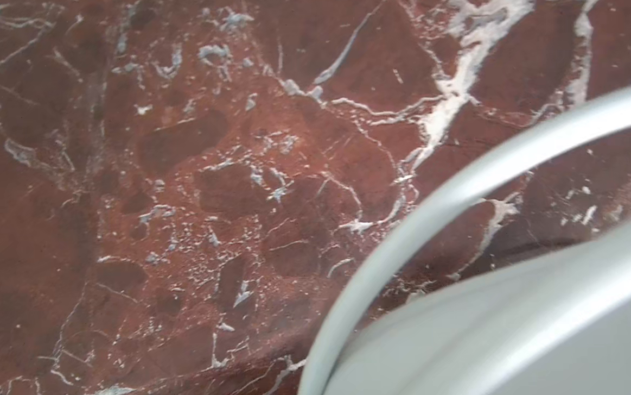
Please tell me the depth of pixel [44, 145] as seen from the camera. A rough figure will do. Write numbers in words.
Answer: Eight inches.
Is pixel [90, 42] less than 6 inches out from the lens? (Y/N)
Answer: N.
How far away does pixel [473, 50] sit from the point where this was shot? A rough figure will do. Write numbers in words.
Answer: Nine inches.
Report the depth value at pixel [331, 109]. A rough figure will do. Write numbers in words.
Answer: Eight inches.
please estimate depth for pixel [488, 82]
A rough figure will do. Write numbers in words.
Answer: Nine inches.
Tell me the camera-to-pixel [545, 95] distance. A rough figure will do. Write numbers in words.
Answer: Nine inches.
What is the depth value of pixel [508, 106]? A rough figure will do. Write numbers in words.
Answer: Nine inches.
